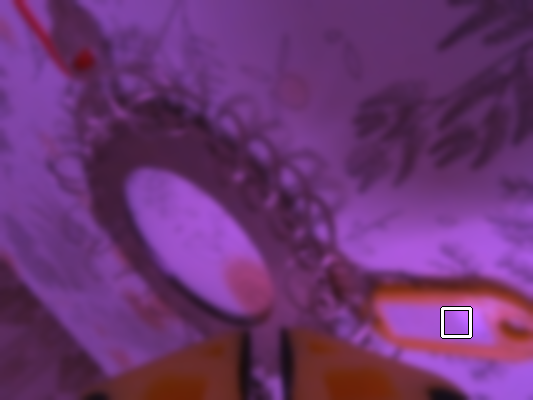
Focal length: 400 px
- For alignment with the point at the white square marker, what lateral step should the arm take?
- Right by 5.1 centimetres
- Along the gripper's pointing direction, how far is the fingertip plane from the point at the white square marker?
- 1.1 centimetres
